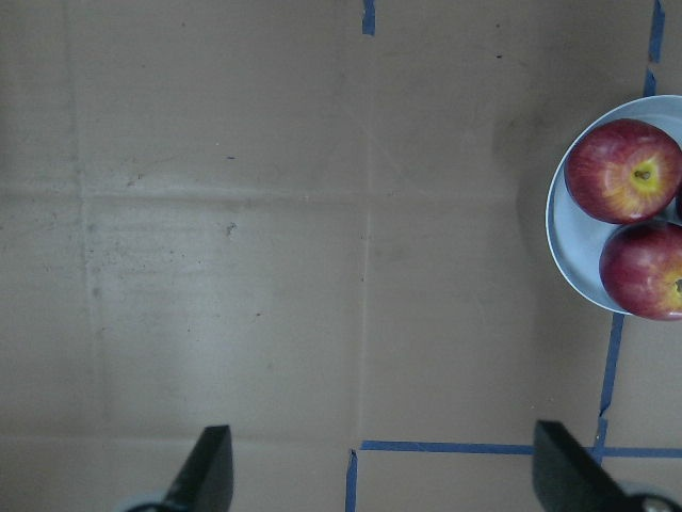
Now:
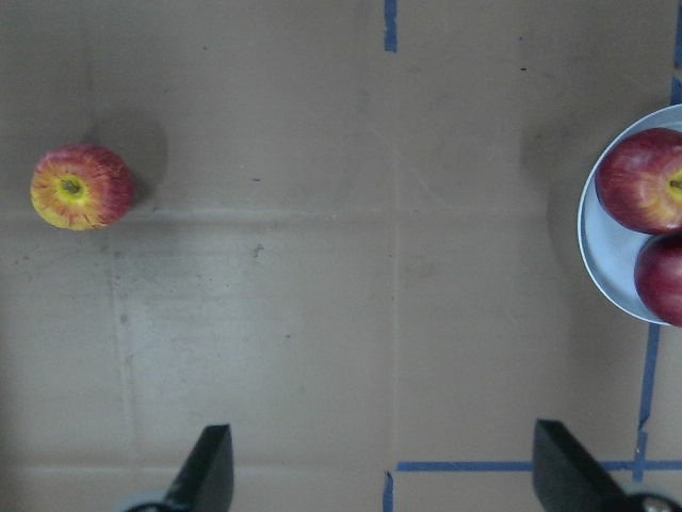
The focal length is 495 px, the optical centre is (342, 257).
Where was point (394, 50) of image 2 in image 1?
[372, 33]
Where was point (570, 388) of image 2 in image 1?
[534, 375]
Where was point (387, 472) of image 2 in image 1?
[351, 449]
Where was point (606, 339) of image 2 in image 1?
[571, 328]
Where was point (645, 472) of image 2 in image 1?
[604, 458]
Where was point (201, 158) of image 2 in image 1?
[177, 134]
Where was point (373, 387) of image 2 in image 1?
[341, 367]
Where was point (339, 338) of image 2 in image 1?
[309, 318]
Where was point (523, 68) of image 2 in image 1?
[499, 56]
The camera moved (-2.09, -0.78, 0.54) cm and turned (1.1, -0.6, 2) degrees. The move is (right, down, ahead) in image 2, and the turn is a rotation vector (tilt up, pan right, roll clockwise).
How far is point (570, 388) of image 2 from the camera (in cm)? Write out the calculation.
Match in image 1: (534, 375)
Lens distortion: small
With the camera's turn undone = (534, 375) rotated by (-1.1, 0.6, -2) degrees = (545, 379)
Disparity in x = 545 - 570 = -25 px
Pixels from centre = 545 - 342 = 203 px
Depth = (focal length * move right - pixels from centre * move ahead) / disparity = (495 * (-2.09) - 203 * 0.54) / (-25) = (-1034.55 - 109.62) / (-25) = -1144.17 / (-25) = 45.8 cm
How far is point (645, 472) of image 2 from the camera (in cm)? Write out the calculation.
Match in image 1: (604, 458)
Lens distortion: small
With the camera's turn undone = (604, 458) rotated by (-1.1, 0.6, -2) degrees = (620, 461)
Disparity in x = 620 - 645 = -25 px
Pixels from centre = 620 - 342 = 278 px
Depth = (focal length * move right - pixels from centre * move ahead) / disparity = (495 * (-2.09) - 278 * 0.54) / (-25) = (-1034.55 - 150.12) / (-25) = -1184.67 / (-25) = 47.4 cm
